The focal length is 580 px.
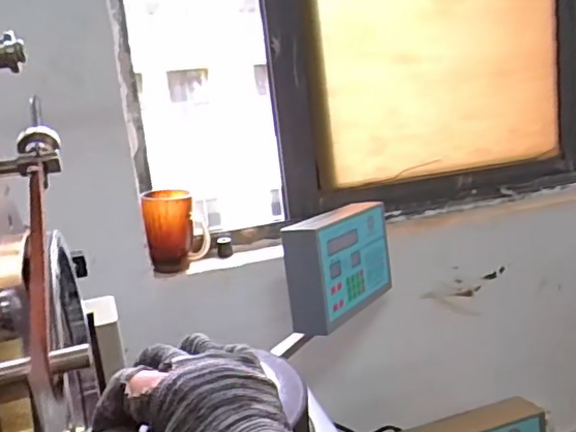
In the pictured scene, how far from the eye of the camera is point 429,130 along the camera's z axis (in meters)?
1.093

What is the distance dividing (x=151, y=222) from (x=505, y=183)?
694 mm

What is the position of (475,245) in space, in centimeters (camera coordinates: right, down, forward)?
(34.4, 5.4, 105.2)

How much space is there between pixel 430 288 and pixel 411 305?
48mm

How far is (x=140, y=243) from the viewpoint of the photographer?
87.8cm

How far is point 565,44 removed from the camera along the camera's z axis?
1.172 metres

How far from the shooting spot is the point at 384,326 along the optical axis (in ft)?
3.518

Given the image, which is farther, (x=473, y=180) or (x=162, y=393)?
(x=473, y=180)

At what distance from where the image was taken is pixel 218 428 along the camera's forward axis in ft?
0.950

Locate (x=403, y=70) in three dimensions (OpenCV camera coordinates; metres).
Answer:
(0.217, -0.272, 1.079)

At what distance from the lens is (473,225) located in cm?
105.2

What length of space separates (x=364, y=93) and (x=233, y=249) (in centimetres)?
37.5

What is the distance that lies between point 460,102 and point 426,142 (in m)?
0.112

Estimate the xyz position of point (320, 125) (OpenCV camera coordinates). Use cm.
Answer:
(5.8, -16.3, 104.8)

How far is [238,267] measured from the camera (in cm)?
91.5

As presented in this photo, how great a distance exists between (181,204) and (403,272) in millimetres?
424

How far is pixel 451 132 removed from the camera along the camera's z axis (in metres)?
1.109

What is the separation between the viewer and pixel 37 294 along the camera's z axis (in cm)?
32.0

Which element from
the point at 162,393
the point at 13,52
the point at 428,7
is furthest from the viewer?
the point at 428,7

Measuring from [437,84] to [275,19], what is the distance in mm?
343

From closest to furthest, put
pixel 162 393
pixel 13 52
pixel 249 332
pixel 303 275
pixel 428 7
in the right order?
1. pixel 13 52
2. pixel 162 393
3. pixel 303 275
4. pixel 249 332
5. pixel 428 7

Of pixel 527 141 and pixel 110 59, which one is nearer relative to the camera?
pixel 110 59

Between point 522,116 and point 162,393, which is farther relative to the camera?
point 522,116
